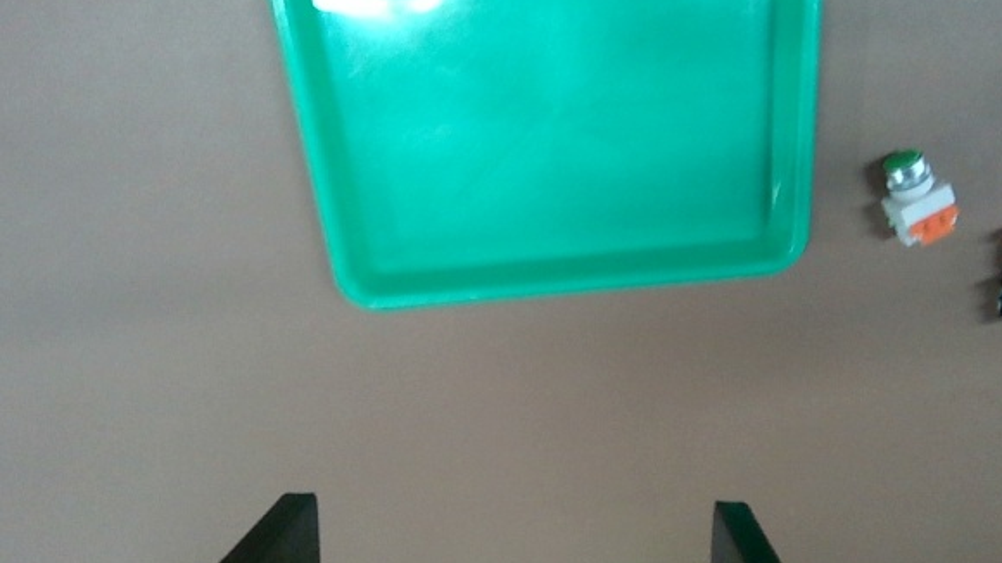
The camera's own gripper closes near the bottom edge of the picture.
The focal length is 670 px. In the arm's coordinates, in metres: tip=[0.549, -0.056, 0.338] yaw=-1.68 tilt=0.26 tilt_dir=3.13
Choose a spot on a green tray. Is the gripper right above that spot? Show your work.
Green tray: at (553, 280)
Spot straight below the gripper: (529, 213)
Gap right in the picture ≈ 0.016 m
Gap up in the picture ≈ -0.047 m
Picture right, in the arm's axes = (cos(yaw), sin(yaw)) = (cos(-1.68), sin(-1.68)) = (-0.109, -0.994)
Picture up, in the arm's axes = (-sin(yaw), cos(yaw)) = (0.994, -0.109)
Move = gap right × picture right + gap up × picture up = 0.016 × (-0.109, -0.994) + (-0.047) × (0.994, -0.109) = (-0.048, -0.011) m
New position = tip + move = (0.549, -0.056) + (-0.048, -0.011) = (0.501, -0.067) m
Distance to move = √((-0.048)² + (-0.011)²) = 0.049 m
Lined up (within 0.02 m)? 0.049 ≥ 0.02, so no
